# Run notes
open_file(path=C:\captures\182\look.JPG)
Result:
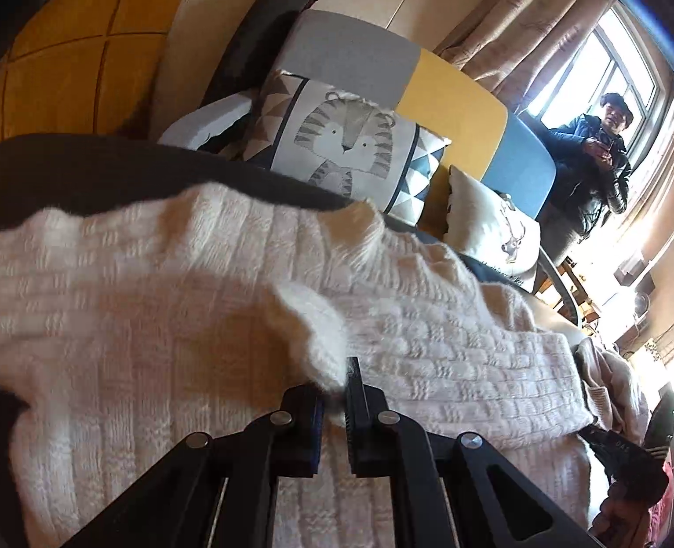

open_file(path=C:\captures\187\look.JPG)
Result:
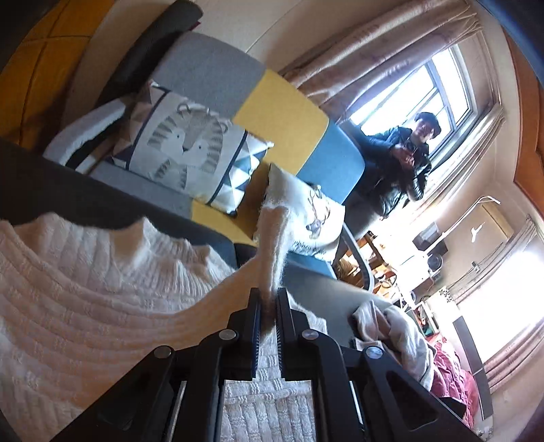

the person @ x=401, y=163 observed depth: 969 millimetres
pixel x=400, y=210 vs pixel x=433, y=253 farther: pixel x=433, y=253
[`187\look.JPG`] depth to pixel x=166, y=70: 499 millimetres
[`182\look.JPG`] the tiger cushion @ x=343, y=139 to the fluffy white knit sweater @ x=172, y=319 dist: 609 millimetres
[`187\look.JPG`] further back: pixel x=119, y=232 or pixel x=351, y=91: pixel x=351, y=91
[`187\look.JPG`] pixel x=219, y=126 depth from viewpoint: 611 millimetres
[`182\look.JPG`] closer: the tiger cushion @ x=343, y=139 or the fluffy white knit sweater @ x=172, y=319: the fluffy white knit sweater
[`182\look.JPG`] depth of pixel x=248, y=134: 621 millimetres
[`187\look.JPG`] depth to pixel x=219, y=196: 701 millimetres
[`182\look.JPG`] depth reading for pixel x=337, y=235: 199 millimetres
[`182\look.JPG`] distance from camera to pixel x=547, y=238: 1011 millimetres
